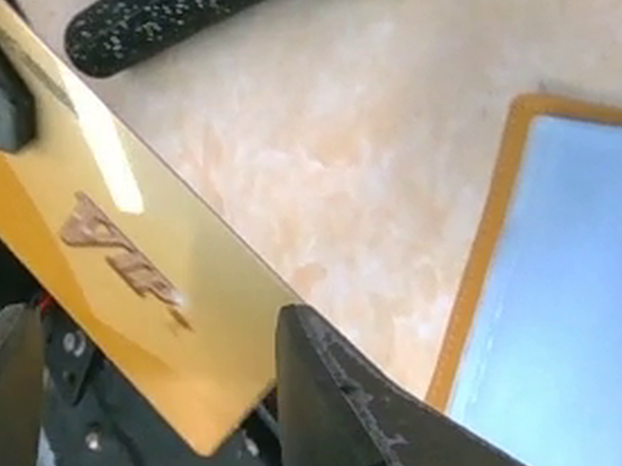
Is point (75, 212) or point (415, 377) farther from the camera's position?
point (415, 377)

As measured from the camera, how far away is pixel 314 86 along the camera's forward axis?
38.6 centimetres

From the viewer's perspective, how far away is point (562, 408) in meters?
0.264

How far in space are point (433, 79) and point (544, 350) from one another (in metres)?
0.106

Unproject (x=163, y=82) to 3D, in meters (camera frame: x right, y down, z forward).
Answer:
(-0.076, -0.077, 0.491)

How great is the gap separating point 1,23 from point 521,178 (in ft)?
0.543

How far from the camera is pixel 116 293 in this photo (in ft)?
0.607

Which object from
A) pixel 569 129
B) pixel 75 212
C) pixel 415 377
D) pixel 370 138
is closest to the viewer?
pixel 75 212

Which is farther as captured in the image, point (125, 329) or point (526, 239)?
point (526, 239)

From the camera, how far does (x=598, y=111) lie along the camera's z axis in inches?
11.00

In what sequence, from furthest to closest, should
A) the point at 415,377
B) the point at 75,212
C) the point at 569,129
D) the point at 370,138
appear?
the point at 370,138, the point at 415,377, the point at 569,129, the point at 75,212

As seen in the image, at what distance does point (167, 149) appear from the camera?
47.8 cm

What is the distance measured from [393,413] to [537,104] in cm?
20.8

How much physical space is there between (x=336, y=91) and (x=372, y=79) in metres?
0.021

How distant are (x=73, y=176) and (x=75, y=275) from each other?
21 mm

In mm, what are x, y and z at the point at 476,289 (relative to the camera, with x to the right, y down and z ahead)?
(48, 17, 303)

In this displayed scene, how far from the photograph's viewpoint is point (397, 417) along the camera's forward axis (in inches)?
3.99

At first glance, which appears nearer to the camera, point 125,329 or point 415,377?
point 125,329

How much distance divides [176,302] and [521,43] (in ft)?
0.559

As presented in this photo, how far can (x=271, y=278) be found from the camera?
0.539 feet

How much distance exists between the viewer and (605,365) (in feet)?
0.843

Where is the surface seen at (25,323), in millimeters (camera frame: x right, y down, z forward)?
(-38, 12, 127)

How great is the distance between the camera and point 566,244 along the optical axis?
272 mm
